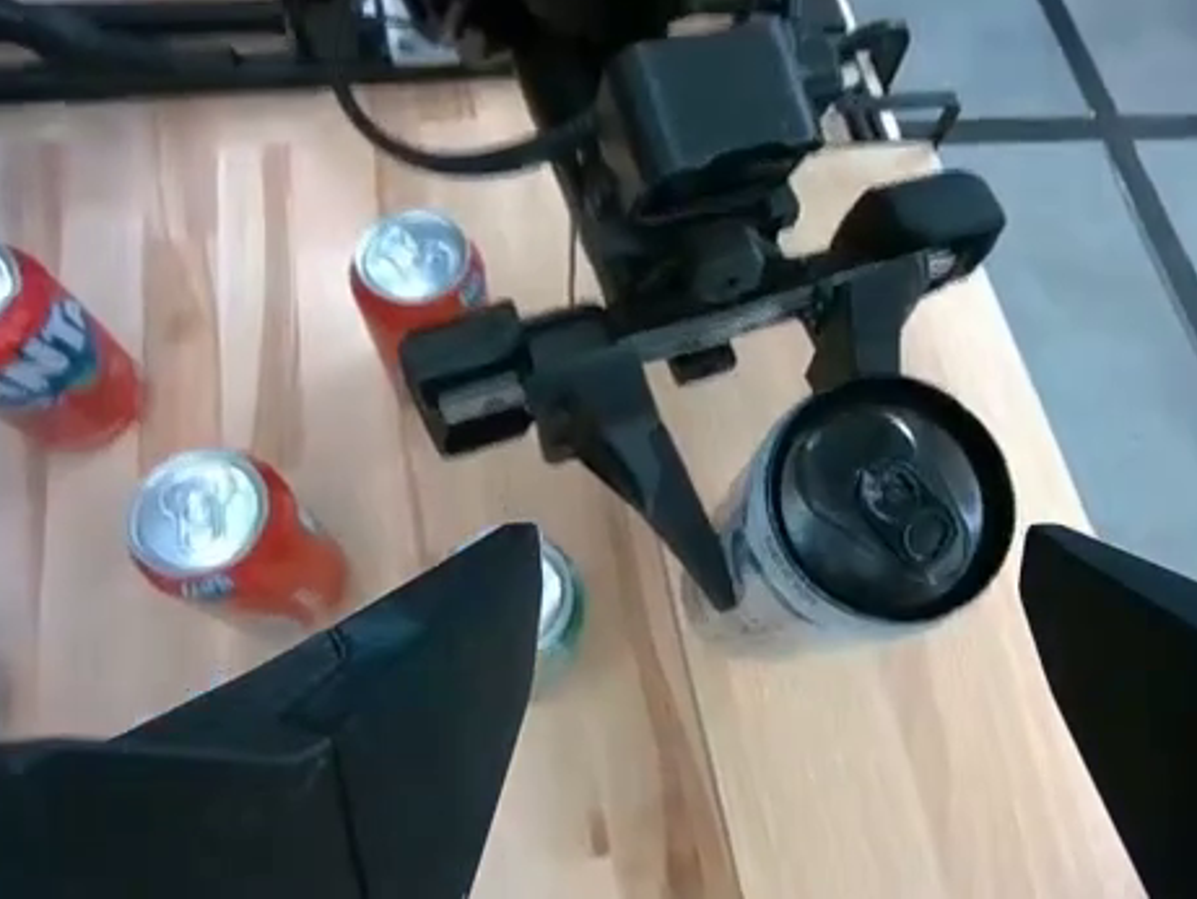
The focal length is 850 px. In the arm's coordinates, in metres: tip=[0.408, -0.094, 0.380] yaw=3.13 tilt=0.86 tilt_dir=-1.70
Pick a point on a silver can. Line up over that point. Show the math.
Silver can: at (865, 510)
Going straight down, the gripper lands at: (647, 797)
Gap right in the picture ≈ 0.027 m
Gap up in the picture ≈ 0.031 m
Picture right, in the arm's axes = (cos(yaw), sin(yaw)) = (cos(3.13), sin(3.13)) = (-1.000, 0.012)
Picture up, in the arm's axes = (-sin(yaw), cos(yaw)) = (-0.012, -1.000)
Move = gap right × picture right + gap up × picture up = 0.027 × (-1.000, 0.012) + 0.031 × (-0.012, -1.000) = (-0.027, -0.031) m
Target = tip + move = (0.408, -0.094) + (-0.027, -0.031) = (0.381, -0.125) m
Length of the move = √((-0.027)² + (-0.031)²) = 0.041 m
Already lined up (within 0.02 m)? 0.041 ≥ 0.02, so no
